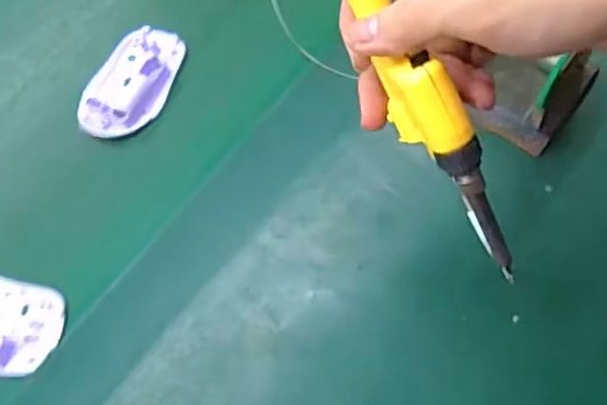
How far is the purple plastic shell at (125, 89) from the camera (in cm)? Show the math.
Endpoints: (173, 32), (94, 137)
True span ~ 10.0 cm
Span in pixels = sqrt((173 - 94)**2 + (137 - 32)**2) = 131 px
Focal length ~ 650 px
Depth = focal length * true span / span in pixels = 650 * 10.0 / 131 = 49.6 cm
